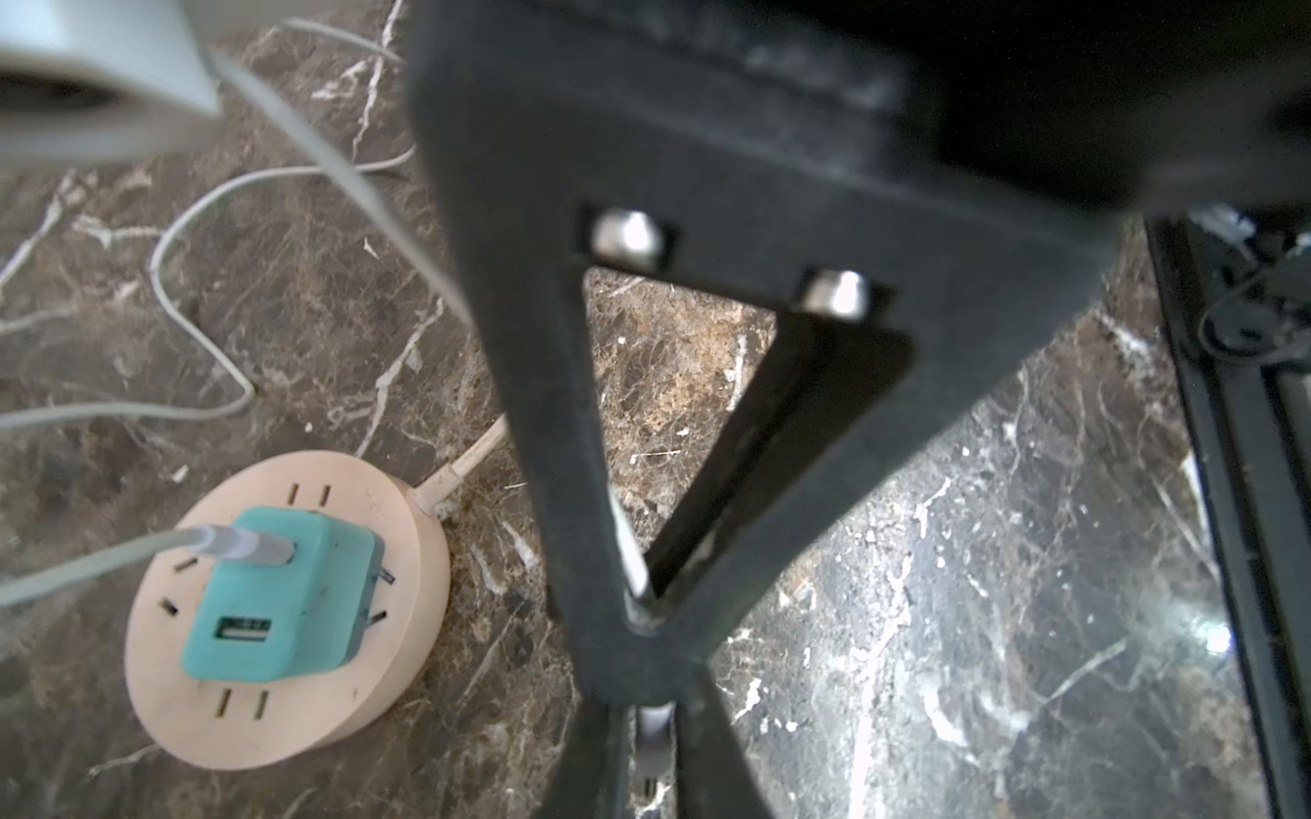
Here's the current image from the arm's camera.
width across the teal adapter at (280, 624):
5cm
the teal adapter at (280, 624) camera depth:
12cm
